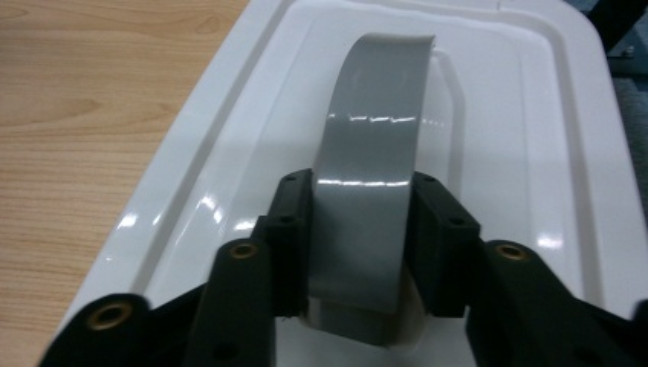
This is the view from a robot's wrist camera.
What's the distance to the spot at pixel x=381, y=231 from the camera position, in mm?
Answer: 77 mm
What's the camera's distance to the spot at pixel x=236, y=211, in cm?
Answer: 12.5 cm
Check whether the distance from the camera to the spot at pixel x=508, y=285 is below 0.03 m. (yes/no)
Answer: no
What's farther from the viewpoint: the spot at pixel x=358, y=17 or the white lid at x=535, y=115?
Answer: the spot at pixel x=358, y=17
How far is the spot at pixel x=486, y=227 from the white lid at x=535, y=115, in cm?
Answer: 6.2 cm
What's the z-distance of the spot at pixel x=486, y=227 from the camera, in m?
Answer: 0.121 m
